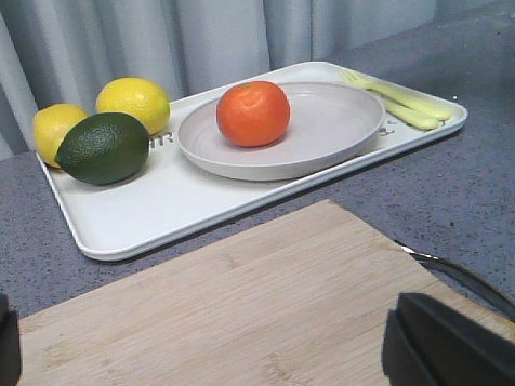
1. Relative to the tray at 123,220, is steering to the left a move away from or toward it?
toward
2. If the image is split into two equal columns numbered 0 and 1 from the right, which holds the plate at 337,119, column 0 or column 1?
column 0
